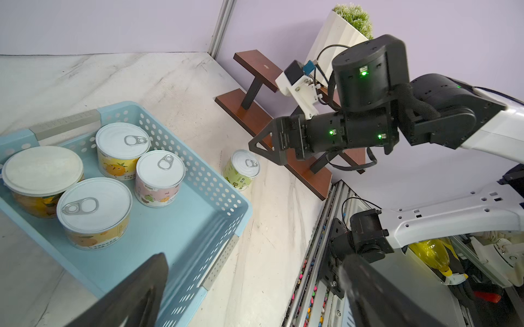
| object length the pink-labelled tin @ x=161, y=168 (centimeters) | 9.4 |
